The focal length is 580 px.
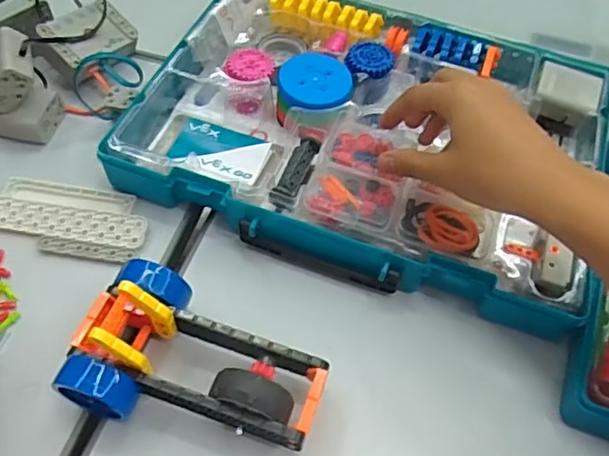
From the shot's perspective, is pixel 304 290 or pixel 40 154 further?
pixel 40 154

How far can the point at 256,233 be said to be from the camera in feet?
1.361

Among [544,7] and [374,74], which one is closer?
[374,74]

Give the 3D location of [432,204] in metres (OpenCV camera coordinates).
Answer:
(0.093, -0.017, 0.419)

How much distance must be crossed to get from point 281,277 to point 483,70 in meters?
0.252

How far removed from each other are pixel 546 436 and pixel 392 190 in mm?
193

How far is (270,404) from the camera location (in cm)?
32.6

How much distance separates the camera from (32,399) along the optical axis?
36.9 cm

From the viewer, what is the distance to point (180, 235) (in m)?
0.441

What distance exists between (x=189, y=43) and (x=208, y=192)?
0.152 m

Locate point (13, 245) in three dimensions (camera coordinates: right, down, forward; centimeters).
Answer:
(-21.3, 1.3, 42.6)

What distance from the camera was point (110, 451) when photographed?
352mm

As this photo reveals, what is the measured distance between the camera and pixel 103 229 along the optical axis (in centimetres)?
42.9

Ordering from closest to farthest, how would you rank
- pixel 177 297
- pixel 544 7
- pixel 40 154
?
pixel 177 297
pixel 40 154
pixel 544 7

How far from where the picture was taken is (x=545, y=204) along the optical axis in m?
0.317

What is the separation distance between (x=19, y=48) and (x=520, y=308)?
0.419 m

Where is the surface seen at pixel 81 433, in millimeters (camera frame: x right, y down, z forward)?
(-138, 127, 358)

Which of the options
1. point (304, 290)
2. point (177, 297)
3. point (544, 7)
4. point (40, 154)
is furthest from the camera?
point (544, 7)

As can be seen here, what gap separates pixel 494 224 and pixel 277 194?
6.18 inches

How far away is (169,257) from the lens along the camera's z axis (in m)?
0.427

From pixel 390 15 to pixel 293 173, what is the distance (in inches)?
8.18

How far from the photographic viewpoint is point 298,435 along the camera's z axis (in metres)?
0.330

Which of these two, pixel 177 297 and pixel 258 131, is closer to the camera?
pixel 177 297
